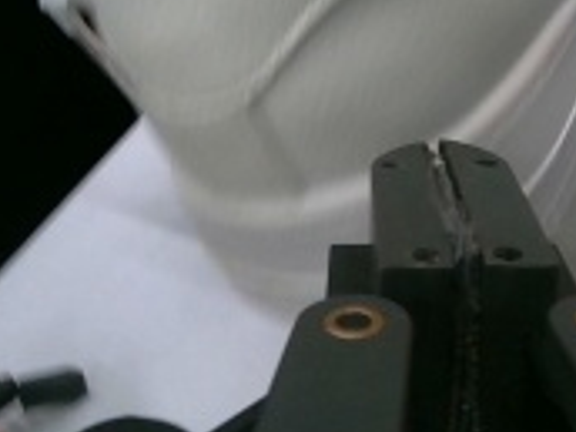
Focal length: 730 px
Q: Distance from camera: which is greater, the point at (480, 366) or the point at (115, 159)?
A: point at (115, 159)
Q: So how far away from us is the point at (61, 108) in this picture? Give it in cm. Roughly is fine. Number only.
A: 134
Q: Which is nearer in depth, the point at (370, 353) or the point at (138, 179)?
A: point at (370, 353)
